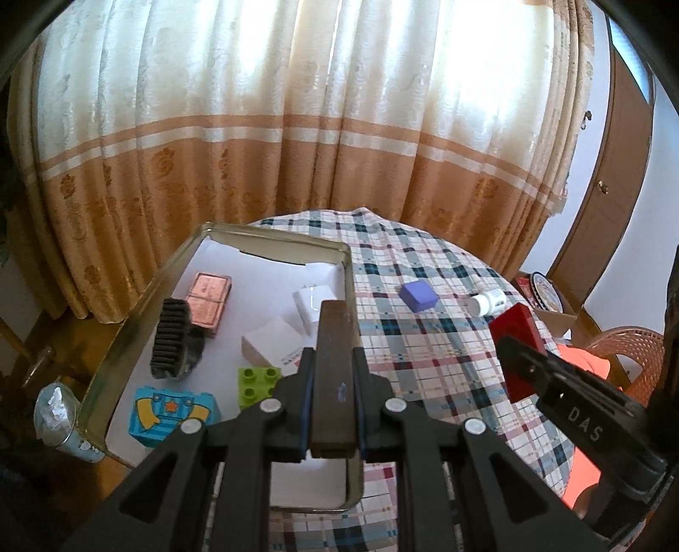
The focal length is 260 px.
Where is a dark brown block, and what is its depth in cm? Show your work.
Location: (335, 365)
Edge pixels: (314, 379), (353, 379)
Apparent size = 353 − 314 = 39 px
True size ≈ 1.5 cm
Depth = focal length × true size ÷ apparent size = 260 × 1.5 ÷ 39 = 10.0 cm
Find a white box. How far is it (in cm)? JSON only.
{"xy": [272, 344], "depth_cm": 20.8}
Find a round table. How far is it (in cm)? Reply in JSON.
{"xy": [425, 348], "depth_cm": 27.3}
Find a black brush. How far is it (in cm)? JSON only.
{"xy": [170, 340], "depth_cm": 16.9}
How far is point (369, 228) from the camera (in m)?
0.450
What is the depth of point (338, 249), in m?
0.323
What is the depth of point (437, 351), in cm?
27.3
